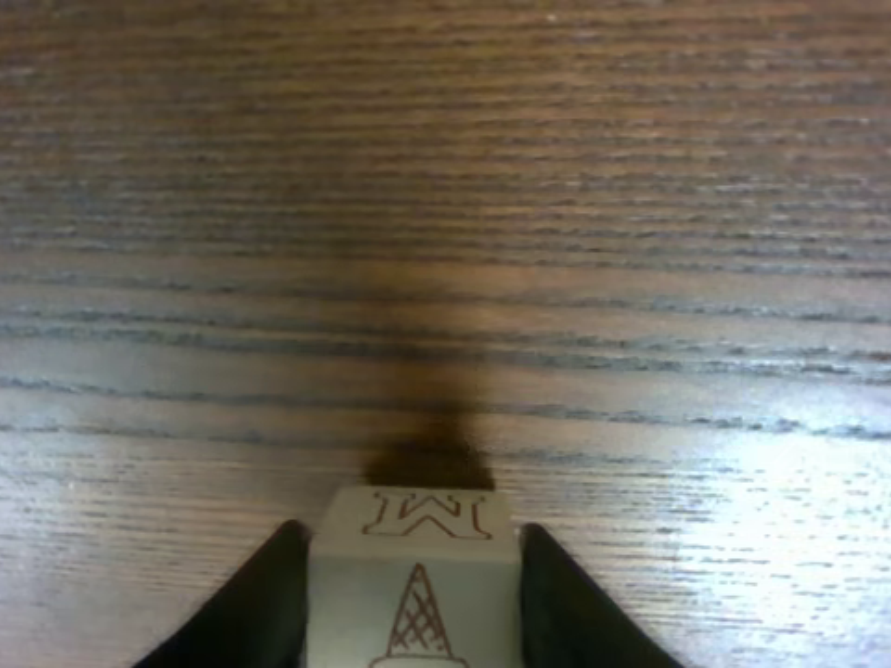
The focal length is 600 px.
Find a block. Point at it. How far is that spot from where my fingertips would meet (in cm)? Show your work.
Where the fingertips would meet: at (409, 553), depth ~ 9.5 cm
Block: at (413, 553), depth ~ 8.0 cm
Ahead = object depth - fingertip depth = 8.0 - 9.5 = -1.5 cm
Right of the fingertips ~ 0.1 cm
Down from the fingertips ~ -0.5 cm
Total distance = sqrt(ahead**2 + right**2 + down**2) = sqrt((-1.5)**2 + 0.1**2 + (-0.5)**2) = 1.6 cm
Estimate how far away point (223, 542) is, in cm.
12.6
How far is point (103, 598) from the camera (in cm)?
13.5
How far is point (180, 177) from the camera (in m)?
0.10
